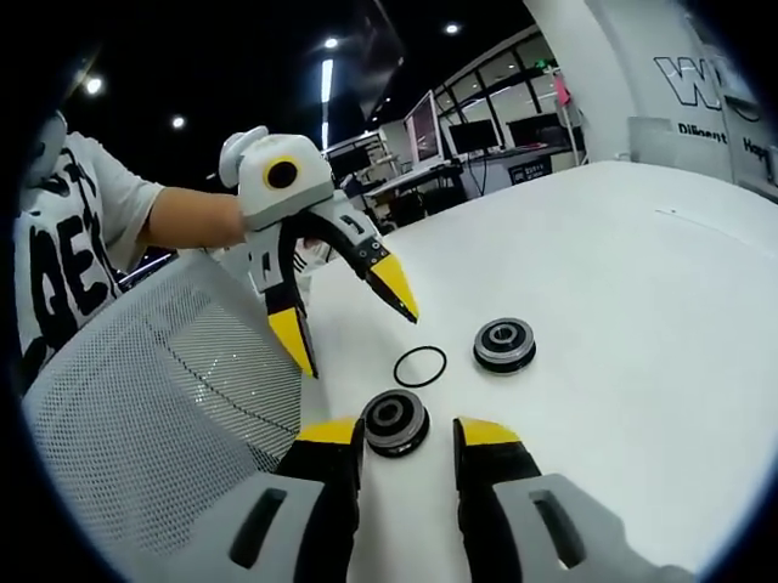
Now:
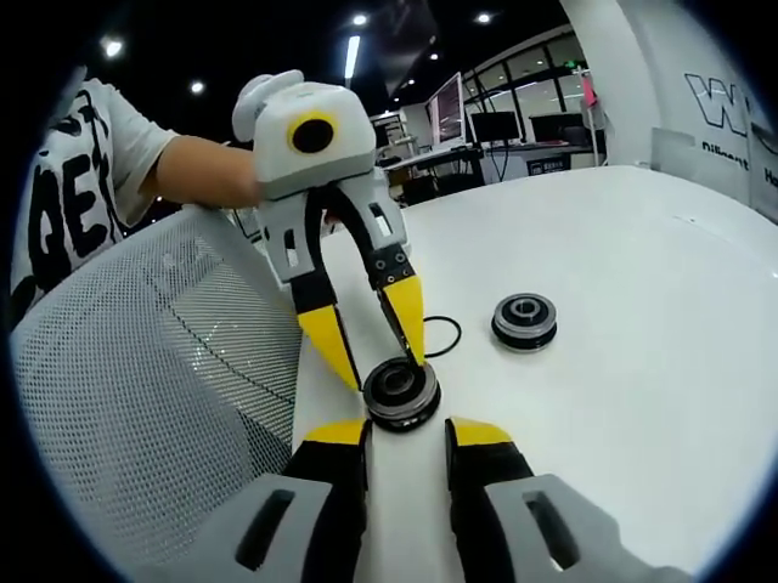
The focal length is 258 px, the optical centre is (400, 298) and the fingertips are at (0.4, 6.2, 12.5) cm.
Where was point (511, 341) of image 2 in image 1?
[493, 367]
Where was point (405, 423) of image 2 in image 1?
[400, 449]
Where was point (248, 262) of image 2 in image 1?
[239, 302]
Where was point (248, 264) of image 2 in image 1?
[239, 303]
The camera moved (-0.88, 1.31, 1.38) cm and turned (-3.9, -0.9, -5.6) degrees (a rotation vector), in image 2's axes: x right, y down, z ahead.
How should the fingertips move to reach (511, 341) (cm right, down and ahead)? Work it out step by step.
In image 1: (493, 367)
Lens distortion: too large to triangulate
Estimated depth ≈ 14.6 cm
Right of the camera ≈ 6.7 cm
Down from the camera ≈ 2.7 cm
From the fingertips = (right, down, depth) - fingertips = (6.7, 2.7, 14.6) - (0.4, 6.2, 12.5) = (6.3, -3.5, 2.1) cm
Would the fingertips close on that exact spot? no
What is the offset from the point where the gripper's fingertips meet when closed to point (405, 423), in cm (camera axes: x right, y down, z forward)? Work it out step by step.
In image 1: (400, 449)
Lens distortion: too large to triangulate
Estimated depth ≈ 12.1 cm
Right of the camera ≈ 0.3 cm
Down from the camera ≈ 6.4 cm
From the fingertips = (right, down, depth) - fingertips = (0.3, 6.4, 12.1) - (0.4, 6.2, 12.5) = (-0.1, 0.2, -0.4) cm
Would the fingertips close on that exact spot? yes
